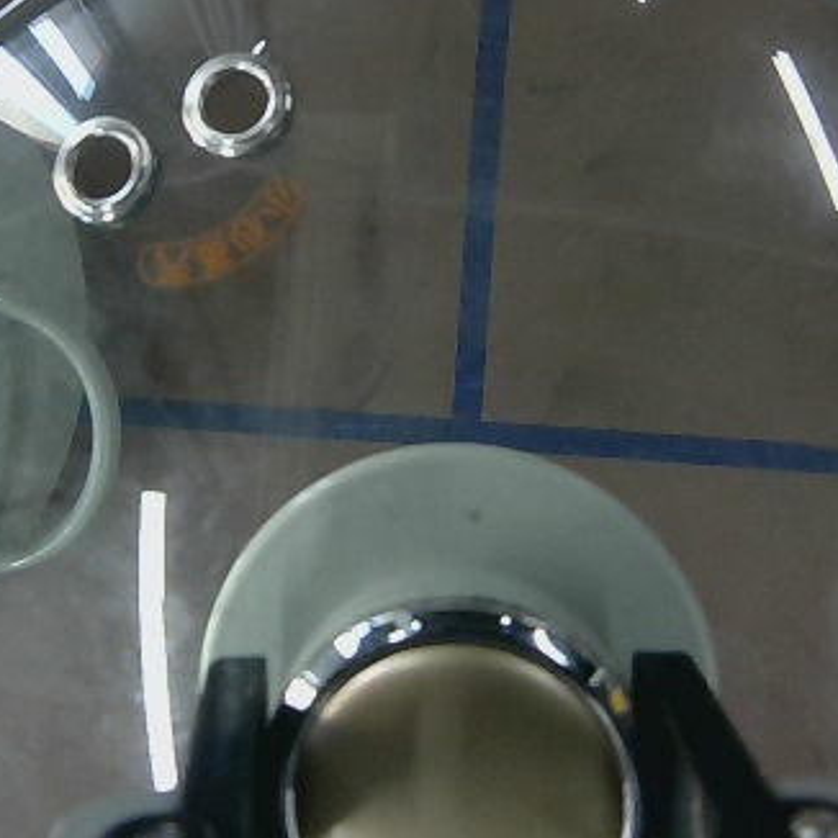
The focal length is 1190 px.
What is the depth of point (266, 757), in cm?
13.2
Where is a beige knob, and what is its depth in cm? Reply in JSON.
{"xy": [458, 772], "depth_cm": 13.0}
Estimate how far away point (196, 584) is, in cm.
26.8
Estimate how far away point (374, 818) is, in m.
0.130
